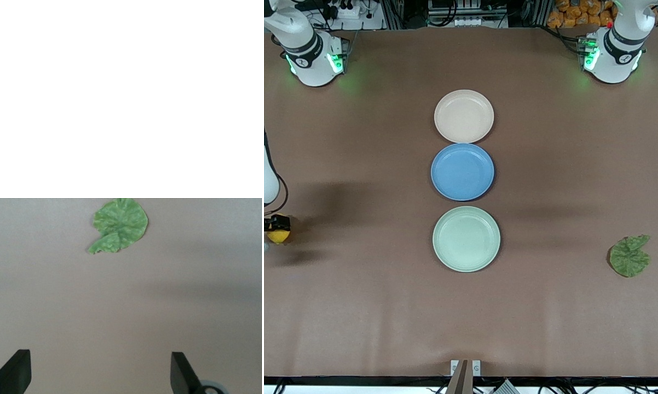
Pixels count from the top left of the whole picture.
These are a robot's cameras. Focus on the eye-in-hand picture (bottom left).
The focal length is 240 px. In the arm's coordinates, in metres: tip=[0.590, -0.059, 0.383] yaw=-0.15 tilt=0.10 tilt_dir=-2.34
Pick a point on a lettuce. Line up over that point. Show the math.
Lettuce: at (120, 225)
Spot straight below the gripper: (121, 271)
Offset right in the picture ≈ -0.001 m
Offset up in the picture ≈ 0.104 m
Picture right, in the arm's axes = (cos(yaw), sin(yaw)) = (cos(-0.15), sin(-0.15)) = (0.989, -0.149)
Picture up, in the arm's axes = (-sin(yaw), cos(yaw)) = (0.149, 0.989)
Move = offset right × picture right + offset up × picture up = -0.001 × (0.989, -0.149) + 0.104 × (0.149, 0.989) = (0.015, 0.103) m
Goal = tip + move = (0.590, -0.059) + (0.015, 0.103) = (0.605, 0.044) m
Distance to move = √(0.015² + 0.103²) = 0.104 m
Lined up to begin with (within 0.02 m)? 0.104 ≥ 0.02, so no
